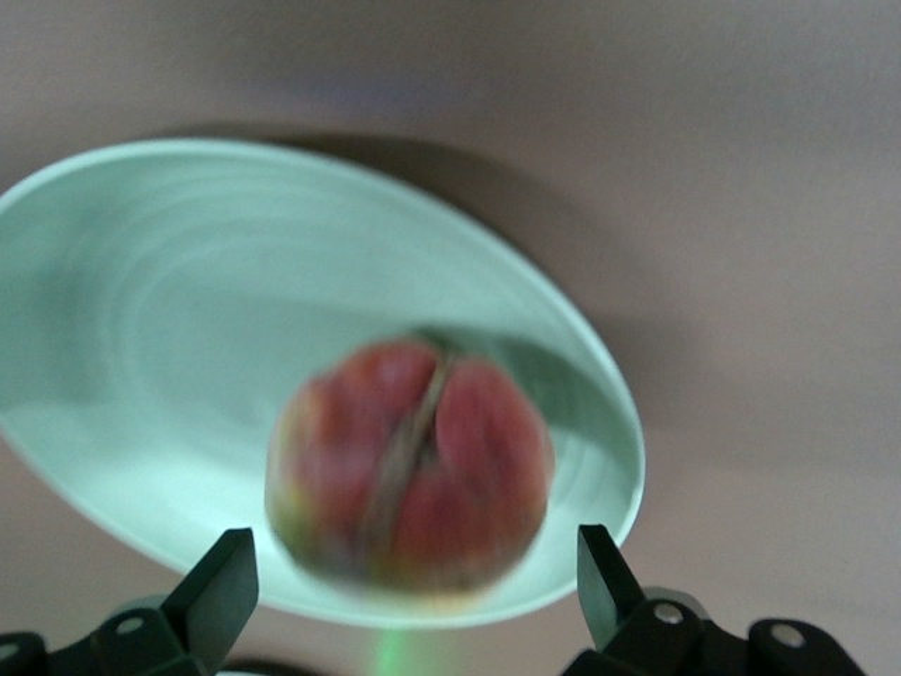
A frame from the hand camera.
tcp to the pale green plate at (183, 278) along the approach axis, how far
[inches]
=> 0.4 inches.
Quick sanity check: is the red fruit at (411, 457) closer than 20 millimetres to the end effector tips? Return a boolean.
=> False
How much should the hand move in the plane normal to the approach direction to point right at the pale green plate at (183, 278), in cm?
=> Move 7.1 centimetres left and 7.8 centimetres up.
